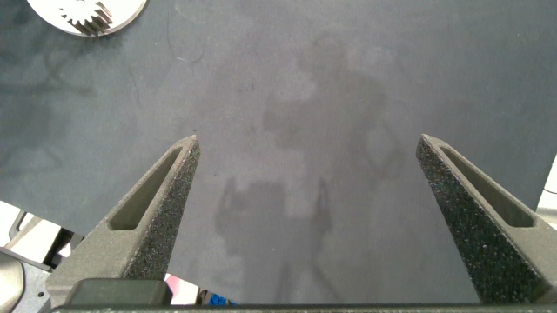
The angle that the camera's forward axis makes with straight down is 5 deg.
